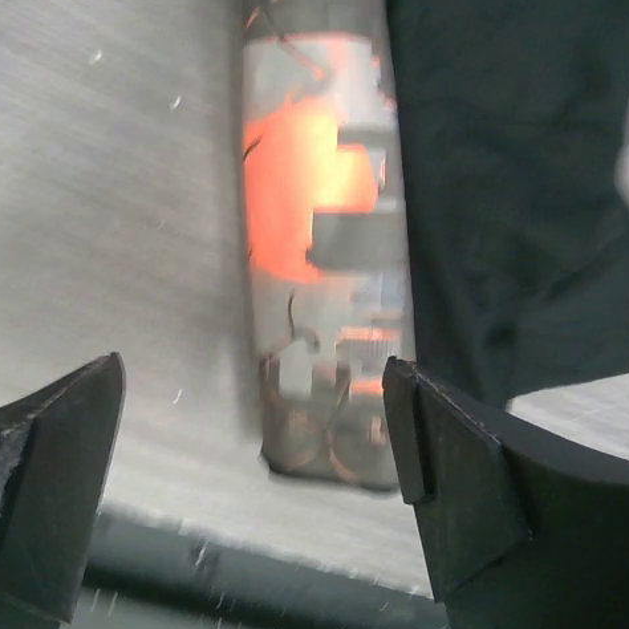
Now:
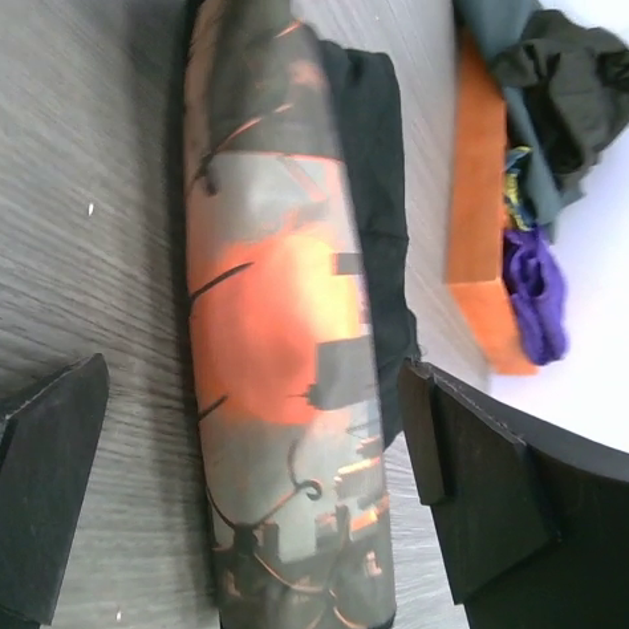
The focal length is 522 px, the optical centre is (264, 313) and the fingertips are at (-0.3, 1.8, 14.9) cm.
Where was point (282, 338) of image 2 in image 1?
[282, 203]
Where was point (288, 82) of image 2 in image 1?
out of view
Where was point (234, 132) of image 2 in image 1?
[247, 25]
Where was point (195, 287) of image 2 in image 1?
[243, 159]
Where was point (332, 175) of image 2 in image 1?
[338, 51]
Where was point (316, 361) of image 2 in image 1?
[312, 227]
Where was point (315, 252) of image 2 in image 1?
[313, 126]
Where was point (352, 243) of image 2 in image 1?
[372, 116]
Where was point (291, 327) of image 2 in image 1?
[289, 194]
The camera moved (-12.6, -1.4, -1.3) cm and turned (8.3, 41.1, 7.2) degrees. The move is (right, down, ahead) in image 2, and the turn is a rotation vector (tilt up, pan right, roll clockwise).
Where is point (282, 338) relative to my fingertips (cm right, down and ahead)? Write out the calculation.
Match in image 1: (282, 203)
Lens distortion: small
Corrected for the turn = (282, 203) rotated by (-8.3, -41.1, -7.2) degrees = (-170, 290)
Disparity in x = -170 - 282 = -452 px
Pixels from centre = -170 - 264 = -434 px
Depth = (focal length * move right - pixels from centre * move ahead) / disparity = (522 * (-12.6) - (-434) * (-1.3)) / (-452) = (-6577.2 - 564.2) / (-452) = -7141.4 / (-452) = 15.8 cm
Right of the camera = (x - centre x) * depth / focal length = (282 - 264) * 15.8 / 522 = 0.5 cm
Down from the camera = (y - centre y) * depth / focal length = (338 - 313) * 15.8 / 522 = 0.8 cm
From the fingertips = (right, down, depth) - fingertips = (0.5, 0.8, 15.8) - (-0.3, 1.8, 14.9) = (0.8, -1.0, 0.9) cm
Would the fingertips close on that exact spot? maybe
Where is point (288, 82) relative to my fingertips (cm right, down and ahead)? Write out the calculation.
Match in image 1: out of view, so can't triangulate
Estimated depth ~ 15.8 cm
Right of the camera = (x - centre x) * depth / focal length = (288 - 264) * 15.8 / 522 = 0.7 cm
Down from the camera = (y - centre y) * depth / focal length = (82 - 313) * 15.8 / 522 = -7.0 cm
From the fingertips = (right, down, depth) - fingertips = (0.7, -7.0, 15.8) - (-0.3, 1.8, 14.9) = (1.0, -8.8, 0.9) cm
Would the fingertips close on that exact spot? no
